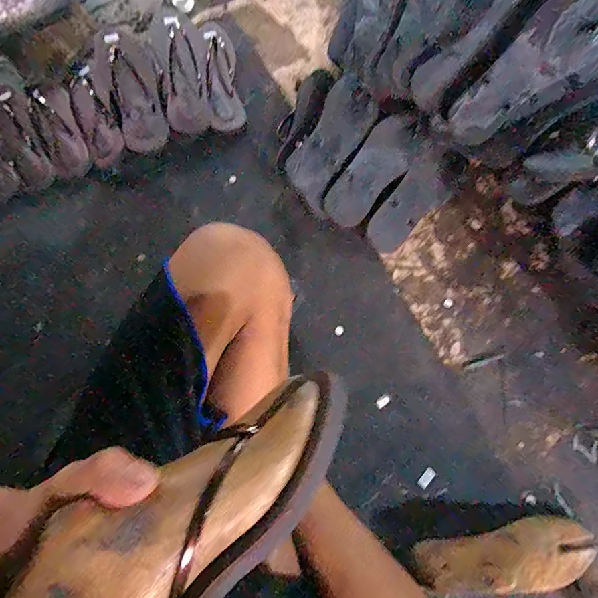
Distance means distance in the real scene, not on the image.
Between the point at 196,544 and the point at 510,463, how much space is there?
0.504m

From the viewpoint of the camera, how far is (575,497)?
1.719 feet

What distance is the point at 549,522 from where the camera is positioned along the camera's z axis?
50.3 centimetres

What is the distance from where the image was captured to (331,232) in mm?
635

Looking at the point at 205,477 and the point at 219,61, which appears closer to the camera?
the point at 205,477

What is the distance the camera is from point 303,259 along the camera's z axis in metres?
0.624

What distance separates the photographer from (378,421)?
55.7 cm

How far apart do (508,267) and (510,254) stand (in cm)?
2.3

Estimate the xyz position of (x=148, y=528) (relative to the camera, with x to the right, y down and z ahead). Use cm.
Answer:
(-8.0, 12.1, 20.3)

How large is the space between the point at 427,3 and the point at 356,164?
0.939 feet

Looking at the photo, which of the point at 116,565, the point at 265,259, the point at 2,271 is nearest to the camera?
the point at 116,565

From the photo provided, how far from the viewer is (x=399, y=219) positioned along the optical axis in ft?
2.126

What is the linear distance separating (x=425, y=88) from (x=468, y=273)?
0.306 meters

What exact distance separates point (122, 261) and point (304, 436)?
20.65 inches

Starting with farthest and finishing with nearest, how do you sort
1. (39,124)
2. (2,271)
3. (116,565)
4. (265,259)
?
1. (39,124)
2. (2,271)
3. (265,259)
4. (116,565)

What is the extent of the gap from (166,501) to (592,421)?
1.979 ft

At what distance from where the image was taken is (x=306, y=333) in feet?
1.914

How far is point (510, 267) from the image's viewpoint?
0.635 m

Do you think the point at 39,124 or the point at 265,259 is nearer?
the point at 265,259

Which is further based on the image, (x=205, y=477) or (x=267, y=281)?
(x=267, y=281)

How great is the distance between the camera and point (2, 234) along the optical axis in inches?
24.54

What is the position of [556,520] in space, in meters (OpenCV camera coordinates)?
(0.338, 0.291, 0.505)

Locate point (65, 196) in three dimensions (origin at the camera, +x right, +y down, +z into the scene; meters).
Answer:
(-0.401, -0.177, 0.663)
